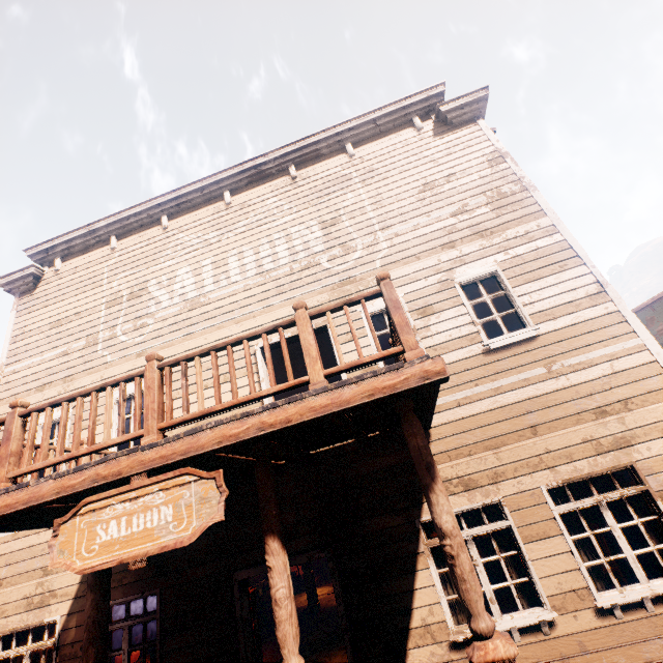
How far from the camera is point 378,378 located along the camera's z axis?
307 centimetres

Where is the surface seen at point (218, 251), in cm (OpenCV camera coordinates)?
(-300, -212, 877)

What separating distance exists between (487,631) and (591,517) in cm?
964

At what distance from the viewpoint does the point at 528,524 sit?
16.4 ft

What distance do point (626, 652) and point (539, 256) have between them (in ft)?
20.1

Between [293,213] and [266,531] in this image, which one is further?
[293,213]

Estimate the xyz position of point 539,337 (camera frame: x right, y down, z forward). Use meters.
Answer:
(3.79, 0.10, 6.05)

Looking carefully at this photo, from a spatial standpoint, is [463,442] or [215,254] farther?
[215,254]

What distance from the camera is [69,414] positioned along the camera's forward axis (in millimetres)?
7676

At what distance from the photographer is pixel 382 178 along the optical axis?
8461 millimetres

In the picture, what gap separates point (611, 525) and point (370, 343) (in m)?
4.59

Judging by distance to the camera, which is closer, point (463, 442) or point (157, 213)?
point (463, 442)

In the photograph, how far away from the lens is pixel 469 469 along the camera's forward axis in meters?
5.45

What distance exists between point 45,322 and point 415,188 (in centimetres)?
1057

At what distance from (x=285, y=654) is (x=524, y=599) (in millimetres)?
3892

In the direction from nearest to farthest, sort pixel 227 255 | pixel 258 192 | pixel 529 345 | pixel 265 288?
pixel 529 345, pixel 265 288, pixel 227 255, pixel 258 192

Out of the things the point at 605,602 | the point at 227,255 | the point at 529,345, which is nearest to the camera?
the point at 605,602

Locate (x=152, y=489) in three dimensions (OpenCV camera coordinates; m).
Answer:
(-1.69, 1.50, 3.14)

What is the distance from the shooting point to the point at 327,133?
9.19 meters

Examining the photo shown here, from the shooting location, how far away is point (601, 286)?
6.15 metres

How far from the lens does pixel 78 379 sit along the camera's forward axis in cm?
811

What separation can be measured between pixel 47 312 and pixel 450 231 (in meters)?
11.0

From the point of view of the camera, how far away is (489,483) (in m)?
5.31
